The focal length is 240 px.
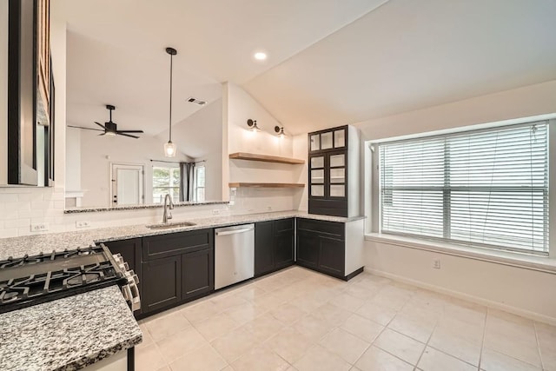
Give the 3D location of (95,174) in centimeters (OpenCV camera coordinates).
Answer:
(-483, -30, 634)

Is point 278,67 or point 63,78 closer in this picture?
point 63,78

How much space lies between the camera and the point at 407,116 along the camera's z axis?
11.0 ft

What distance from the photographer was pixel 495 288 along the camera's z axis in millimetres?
2717

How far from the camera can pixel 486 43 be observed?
7.27 ft

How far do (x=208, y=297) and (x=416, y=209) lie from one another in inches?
125

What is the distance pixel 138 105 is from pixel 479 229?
5848 mm

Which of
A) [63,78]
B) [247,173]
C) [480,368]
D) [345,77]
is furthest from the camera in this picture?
[247,173]

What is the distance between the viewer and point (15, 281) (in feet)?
3.53

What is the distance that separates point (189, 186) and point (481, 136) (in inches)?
288

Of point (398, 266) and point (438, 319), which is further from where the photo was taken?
point (398, 266)

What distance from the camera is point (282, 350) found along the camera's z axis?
2023 mm

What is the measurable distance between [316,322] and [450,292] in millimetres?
1874

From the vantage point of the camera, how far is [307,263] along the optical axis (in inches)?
154

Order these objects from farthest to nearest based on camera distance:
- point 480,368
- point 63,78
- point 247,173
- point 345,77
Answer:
point 247,173, point 345,77, point 63,78, point 480,368

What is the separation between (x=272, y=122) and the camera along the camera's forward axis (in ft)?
14.6

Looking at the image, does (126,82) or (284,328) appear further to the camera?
(126,82)

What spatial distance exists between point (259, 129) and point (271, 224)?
1643mm

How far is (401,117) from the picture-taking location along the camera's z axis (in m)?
3.40

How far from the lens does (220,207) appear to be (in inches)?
147

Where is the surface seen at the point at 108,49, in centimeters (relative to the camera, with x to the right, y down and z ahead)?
(-199, -160, 281)

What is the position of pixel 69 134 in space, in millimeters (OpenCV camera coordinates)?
(-4975, -1220, 5711)

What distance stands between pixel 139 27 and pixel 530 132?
4.39 meters
